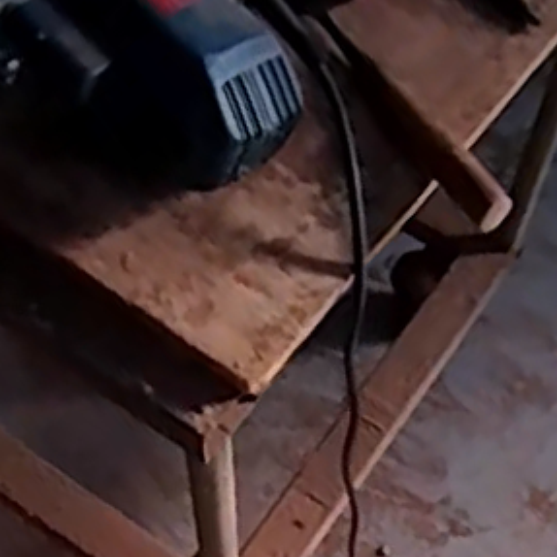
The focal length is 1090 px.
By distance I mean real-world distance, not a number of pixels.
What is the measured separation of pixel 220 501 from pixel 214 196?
0.218 m

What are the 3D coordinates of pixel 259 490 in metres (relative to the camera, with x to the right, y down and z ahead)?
(-0.025, 0.267, 1.351)

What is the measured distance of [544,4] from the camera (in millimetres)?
813

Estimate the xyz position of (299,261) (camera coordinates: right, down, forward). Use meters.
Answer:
(0.014, -0.010, 0.703)

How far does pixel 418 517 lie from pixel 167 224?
76.6cm

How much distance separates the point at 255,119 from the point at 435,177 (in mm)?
136

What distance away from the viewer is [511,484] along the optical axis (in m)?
1.369

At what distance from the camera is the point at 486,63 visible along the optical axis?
786mm

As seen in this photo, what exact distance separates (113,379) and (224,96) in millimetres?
182

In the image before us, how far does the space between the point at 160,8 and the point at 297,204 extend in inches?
6.06

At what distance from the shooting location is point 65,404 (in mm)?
1452

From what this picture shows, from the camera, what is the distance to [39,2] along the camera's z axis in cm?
65.3

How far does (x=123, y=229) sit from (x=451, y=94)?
24.6 cm

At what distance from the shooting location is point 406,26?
31.40 inches

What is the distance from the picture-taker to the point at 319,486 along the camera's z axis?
1.178 meters

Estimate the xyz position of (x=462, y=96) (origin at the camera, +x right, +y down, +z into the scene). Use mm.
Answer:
(127, -124, 771)

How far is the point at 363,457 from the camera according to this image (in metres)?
1.208

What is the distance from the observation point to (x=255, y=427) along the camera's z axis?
54.64 inches
